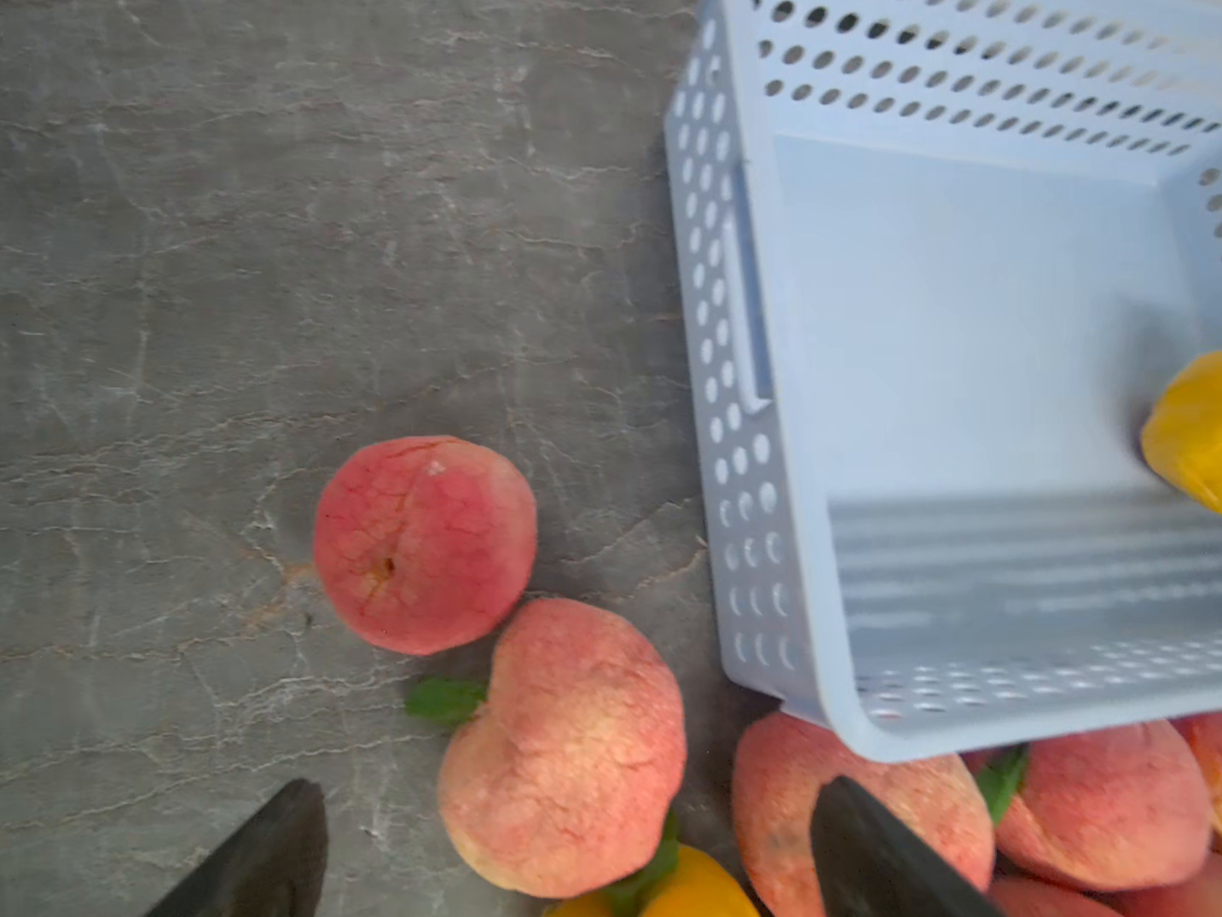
Depth-wise, which is further back, the red peach at pixel [426, 509] or the basket? Answer in JSON. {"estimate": "basket"}
Jaw opening for the red peach at pixel [426, 509] in inches? Answer in JSON. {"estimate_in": 2.5}
Estimate the distance that separates the basket at pixel [1023, 182] and the red peach at pixel [426, 509]. Report lengths in inches. Answer in JSON. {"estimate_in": 13.9}
